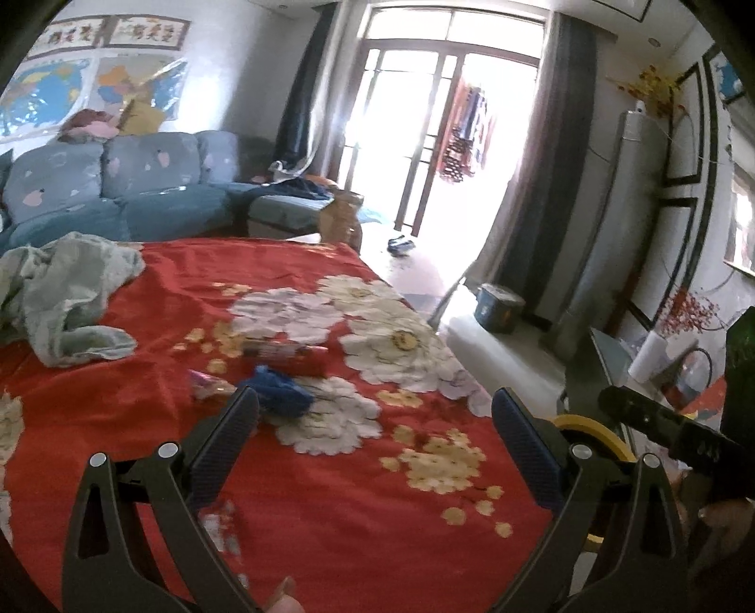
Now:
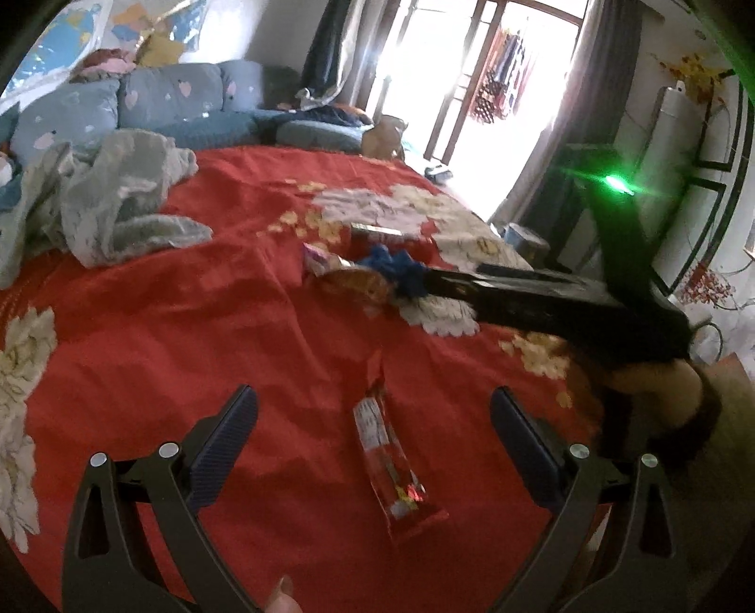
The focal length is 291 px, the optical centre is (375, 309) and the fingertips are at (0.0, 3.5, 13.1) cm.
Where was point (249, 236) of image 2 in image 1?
[161, 353]
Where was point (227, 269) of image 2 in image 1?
[138, 386]
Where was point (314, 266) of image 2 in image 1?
[198, 390]
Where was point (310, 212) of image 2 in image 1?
[218, 325]
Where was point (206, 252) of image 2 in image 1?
[124, 368]
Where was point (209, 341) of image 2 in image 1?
[118, 447]
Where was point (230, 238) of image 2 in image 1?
[145, 355]
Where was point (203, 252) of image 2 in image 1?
[122, 368]
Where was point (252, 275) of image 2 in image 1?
[150, 396]
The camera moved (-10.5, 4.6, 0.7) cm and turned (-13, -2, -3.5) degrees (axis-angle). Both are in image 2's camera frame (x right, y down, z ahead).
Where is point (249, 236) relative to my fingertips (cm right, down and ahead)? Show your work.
Same point in image 1: (161, 353)
Lens distortion: too large to triangulate
Depth by eye: about 25.2 cm
Right of the camera: about -12.0 cm
Down from the camera: about -6.9 cm
Offset = (right, down, depth) - fingertips = (-12.0, -6.9, 25.2) - (0.0, 3.5, 13.1) = (-12.0, -10.4, 12.1) cm
Between the fingers? no
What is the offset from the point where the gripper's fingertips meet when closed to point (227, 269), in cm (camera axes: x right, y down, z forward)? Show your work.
Same point in image 1: (138, 386)
Lens distortion: too large to triangulate
Depth by eye: about 21.2 cm
Right of the camera: about -12.0 cm
Down from the camera: about -3.2 cm
Offset = (right, down, depth) - fingertips = (-12.0, -3.2, 21.2) - (0.0, 3.5, 13.1) = (-12.0, -6.7, 8.1) cm
Between the fingers? no
